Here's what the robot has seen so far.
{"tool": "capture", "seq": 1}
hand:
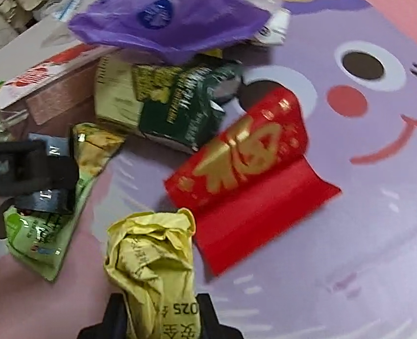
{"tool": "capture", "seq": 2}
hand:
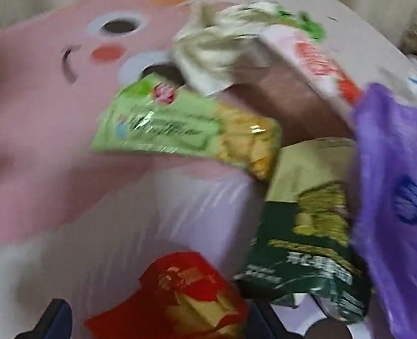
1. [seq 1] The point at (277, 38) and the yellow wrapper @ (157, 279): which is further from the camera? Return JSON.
{"estimate": "point at (277, 38)"}
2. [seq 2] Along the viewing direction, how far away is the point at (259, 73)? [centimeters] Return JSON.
{"estimate_cm": 20.3}
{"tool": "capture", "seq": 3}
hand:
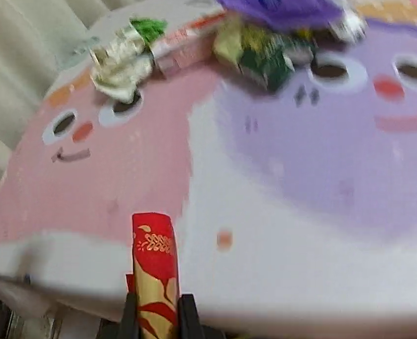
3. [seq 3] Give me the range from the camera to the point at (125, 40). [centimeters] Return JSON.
{"estimate_cm": 35.6}
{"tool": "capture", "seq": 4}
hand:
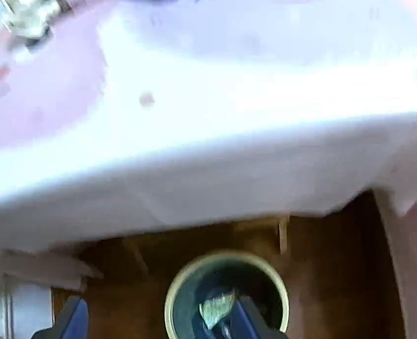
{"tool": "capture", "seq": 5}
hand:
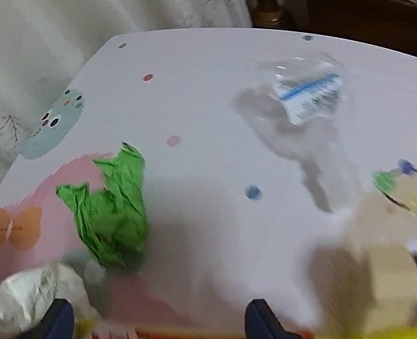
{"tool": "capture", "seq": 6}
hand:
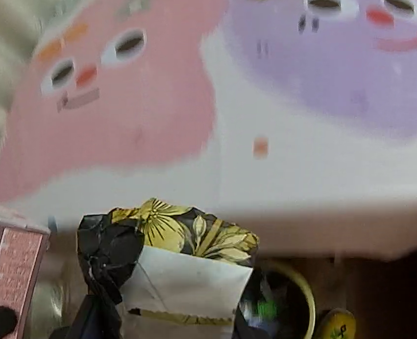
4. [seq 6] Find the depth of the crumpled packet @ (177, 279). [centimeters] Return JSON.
{"estimate_cm": 9.1}
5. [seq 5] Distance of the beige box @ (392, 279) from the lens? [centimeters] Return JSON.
{"estimate_cm": 10.5}
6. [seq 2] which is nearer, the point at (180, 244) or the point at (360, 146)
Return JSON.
{"estimate": "point at (360, 146)"}
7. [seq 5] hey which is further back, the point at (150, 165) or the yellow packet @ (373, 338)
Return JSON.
{"estimate": "point at (150, 165)"}
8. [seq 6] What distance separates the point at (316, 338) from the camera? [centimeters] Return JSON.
{"estimate_cm": 60.7}
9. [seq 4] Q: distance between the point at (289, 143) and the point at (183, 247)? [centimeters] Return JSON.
{"estimate_cm": 68.3}
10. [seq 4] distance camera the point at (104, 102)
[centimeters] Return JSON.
{"estimate_cm": 23.6}
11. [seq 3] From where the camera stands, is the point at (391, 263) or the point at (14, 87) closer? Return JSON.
{"estimate": "point at (391, 263)"}
